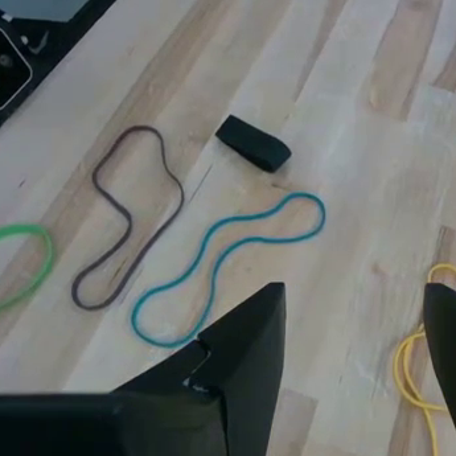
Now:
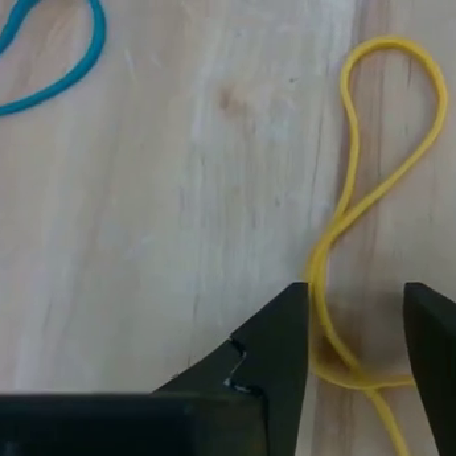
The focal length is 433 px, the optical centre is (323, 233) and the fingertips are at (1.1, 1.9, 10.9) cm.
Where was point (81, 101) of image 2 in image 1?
[308, 247]
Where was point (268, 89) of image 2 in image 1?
[396, 268]
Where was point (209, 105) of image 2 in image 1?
[368, 267]
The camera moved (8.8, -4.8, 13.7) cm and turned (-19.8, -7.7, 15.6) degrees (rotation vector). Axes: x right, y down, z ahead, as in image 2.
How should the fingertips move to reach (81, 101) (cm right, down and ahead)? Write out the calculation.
In image 1: (308, 247)
Lens distortion: small
With the camera's turn undone = (308, 247) rotated by (19.8, 7.7, -15.6) degrees = (350, 90)
Shift in x = 350 − 81 = 269 px
Pixels from centre = 350 − 323 = 27 px
Depth = (focal length × move right − pixels from centre × move ahead) / shift = (433 × 8.8 − 27 × 13.7) / 269 = (3810.4 − 369.9) / 269 = 3440.5 / 269 = 12.8 cm
Right of the camera = (x − centre x) × depth / focal length = (81 − 323) × 12.8 / 433 = -7.2 cm
Down from the camera = (y − centre y) × depth / focal length = (101 − 233) × 12.8 / 433 = -3.9 cm
Offset = (right, down, depth) − fingertips = (-7.2, -3.9, 12.8) − (1.1, 1.9, 10.9) = (-8.3, -5.8, 1.9) cm
Between the fingers? no
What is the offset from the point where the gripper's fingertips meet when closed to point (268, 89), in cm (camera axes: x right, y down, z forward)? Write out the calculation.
In image 1: (396, 268)
Lens distortion: small
With the camera's turn undone = (396, 268) rotated by (19.8, 7.7, -15.6) degrees = (448, 84)
Shift in x = 448 − 268 = 180 px
Pixels from centre = 448 − 323 = 125 px
Depth = (focal length × move right − pixels from centre × move ahead) / shift = (433 × 8.8 − 125 × 13.7) / 180 = (3810.4 − 1712.5) / 180 = 2097.9 / 180 = 11.7 cm
Right of the camera = (x − centre x) × depth / focal length = (268 − 323) × 11.7 / 433 = -1.5 cm
Down from the camera = (y − centre y) × depth / focal length = (89 − 233) × 11.7 / 433 = -3.9 cm
Offset = (right, down, depth) − fingertips = (-1.5, -3.9, 11.7) − (1.1, 1.9, 10.9) = (-2.6, -5.8, 0.8) cm
Between the fingers? no
